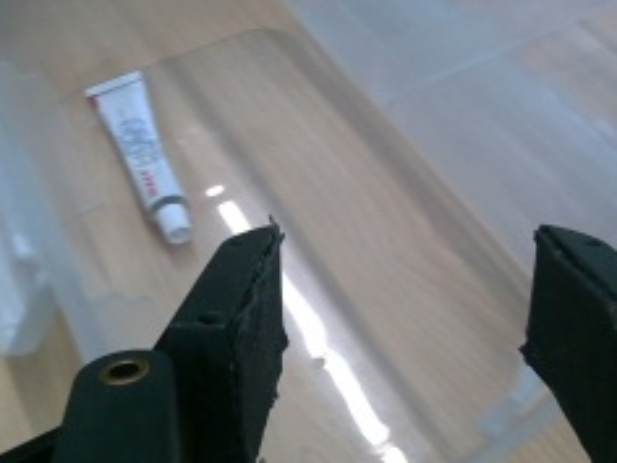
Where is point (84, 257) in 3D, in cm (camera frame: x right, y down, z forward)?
(-11.4, 1.3, 30.3)

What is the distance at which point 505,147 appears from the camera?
1.118 feet

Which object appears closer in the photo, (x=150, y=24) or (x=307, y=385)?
(x=307, y=385)

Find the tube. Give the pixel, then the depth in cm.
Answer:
(142,153), 31.4 cm

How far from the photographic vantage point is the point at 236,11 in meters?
0.417

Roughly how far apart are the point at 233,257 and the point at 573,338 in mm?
54

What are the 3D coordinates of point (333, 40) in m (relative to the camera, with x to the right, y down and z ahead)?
(0.018, -0.134, 0.398)

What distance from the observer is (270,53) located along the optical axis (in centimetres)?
39.0

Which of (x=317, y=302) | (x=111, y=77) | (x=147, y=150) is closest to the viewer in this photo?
(x=317, y=302)

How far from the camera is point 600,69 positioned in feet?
1.243

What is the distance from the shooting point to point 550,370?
0.089m

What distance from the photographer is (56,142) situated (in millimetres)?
347

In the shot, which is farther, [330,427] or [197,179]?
[197,179]

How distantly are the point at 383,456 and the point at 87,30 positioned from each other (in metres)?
0.341

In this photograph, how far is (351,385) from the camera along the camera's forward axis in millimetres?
261

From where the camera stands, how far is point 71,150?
0.344m

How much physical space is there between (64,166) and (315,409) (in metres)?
0.201

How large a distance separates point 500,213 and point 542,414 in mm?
113
